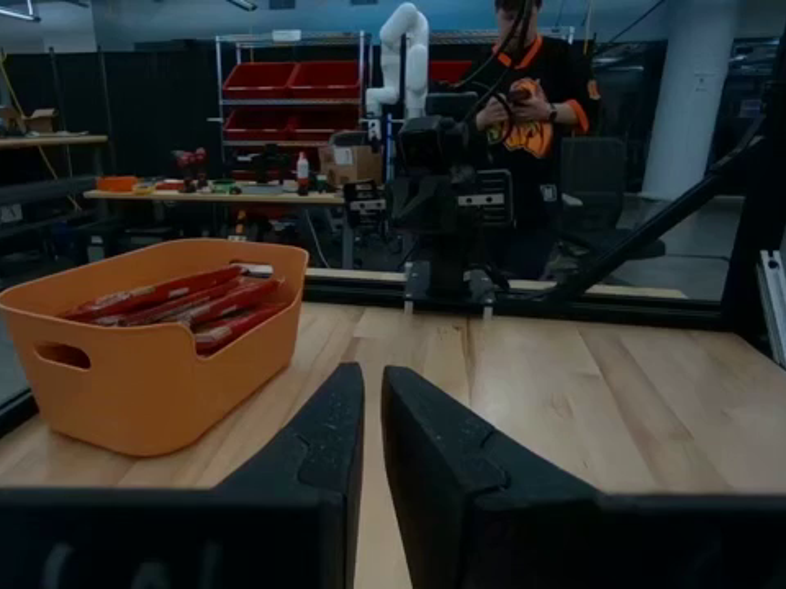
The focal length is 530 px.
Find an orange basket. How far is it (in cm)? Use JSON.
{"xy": [133, 395], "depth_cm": 39.4}
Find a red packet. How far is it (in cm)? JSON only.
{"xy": [118, 303], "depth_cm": 47.3}
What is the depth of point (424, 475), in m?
0.08
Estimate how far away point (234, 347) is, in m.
0.46
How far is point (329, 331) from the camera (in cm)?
67.3
